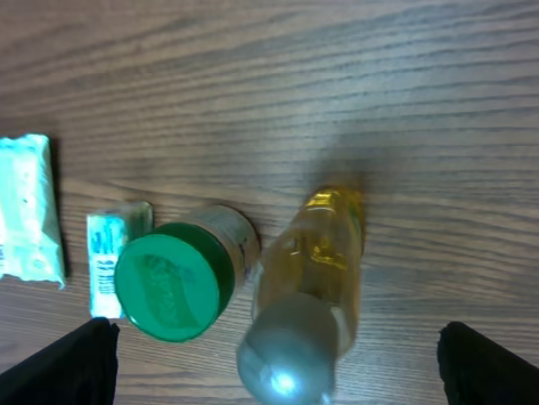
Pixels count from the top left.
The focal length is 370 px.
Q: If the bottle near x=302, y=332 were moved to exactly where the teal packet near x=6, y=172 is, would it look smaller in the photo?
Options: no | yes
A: yes
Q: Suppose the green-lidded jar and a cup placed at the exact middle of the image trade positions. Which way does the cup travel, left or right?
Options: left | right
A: left
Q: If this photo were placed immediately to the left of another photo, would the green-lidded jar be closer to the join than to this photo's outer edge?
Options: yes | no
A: no
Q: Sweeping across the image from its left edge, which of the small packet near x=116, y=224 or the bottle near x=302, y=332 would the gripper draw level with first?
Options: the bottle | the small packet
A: the small packet
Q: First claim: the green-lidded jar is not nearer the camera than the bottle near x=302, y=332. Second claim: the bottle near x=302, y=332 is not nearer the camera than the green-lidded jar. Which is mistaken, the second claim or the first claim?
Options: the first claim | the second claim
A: the second claim
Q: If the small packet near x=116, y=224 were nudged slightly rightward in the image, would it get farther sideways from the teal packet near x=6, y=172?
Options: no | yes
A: yes
